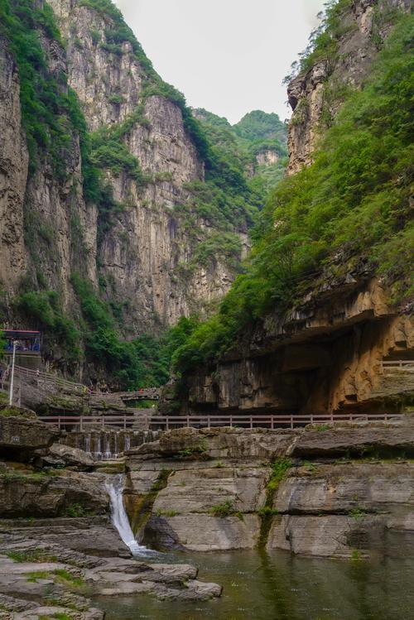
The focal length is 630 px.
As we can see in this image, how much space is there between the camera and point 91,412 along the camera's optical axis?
51.2m

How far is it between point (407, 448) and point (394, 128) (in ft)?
60.3

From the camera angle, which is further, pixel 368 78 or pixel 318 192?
pixel 368 78

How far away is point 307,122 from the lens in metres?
58.9

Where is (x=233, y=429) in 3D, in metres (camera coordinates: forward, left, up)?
(26.22, -1.08, -4.94)

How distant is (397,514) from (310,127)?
4431cm

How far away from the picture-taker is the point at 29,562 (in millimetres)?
15148

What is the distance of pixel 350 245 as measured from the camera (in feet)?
104

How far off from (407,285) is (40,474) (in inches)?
679

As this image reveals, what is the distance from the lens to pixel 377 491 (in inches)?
854

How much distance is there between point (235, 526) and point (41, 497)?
737 centimetres

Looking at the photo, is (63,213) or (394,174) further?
(63,213)

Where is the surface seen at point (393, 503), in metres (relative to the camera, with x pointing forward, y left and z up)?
(21.31, -6.29, -6.53)

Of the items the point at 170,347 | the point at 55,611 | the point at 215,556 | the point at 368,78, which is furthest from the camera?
the point at 170,347

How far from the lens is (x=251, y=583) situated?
645 inches

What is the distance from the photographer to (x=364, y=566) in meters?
18.5

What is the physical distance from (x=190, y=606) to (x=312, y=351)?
2489cm

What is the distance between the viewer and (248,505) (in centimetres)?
2364

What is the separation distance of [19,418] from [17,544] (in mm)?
4997

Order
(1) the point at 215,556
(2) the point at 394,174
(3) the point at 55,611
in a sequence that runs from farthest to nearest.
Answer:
(2) the point at 394,174 → (1) the point at 215,556 → (3) the point at 55,611

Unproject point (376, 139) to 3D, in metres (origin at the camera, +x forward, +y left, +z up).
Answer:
(34.31, -9.18, 9.25)

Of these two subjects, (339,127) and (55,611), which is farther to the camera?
(339,127)

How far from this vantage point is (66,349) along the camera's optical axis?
6147 centimetres
